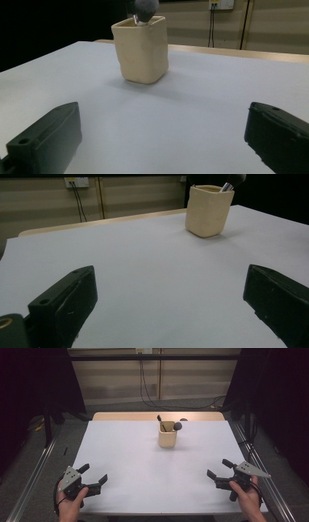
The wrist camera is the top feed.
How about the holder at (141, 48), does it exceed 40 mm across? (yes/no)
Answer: yes
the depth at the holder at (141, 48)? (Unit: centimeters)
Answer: Seen from the camera, the holder at (141, 48) lies at a depth of 29.2 cm.
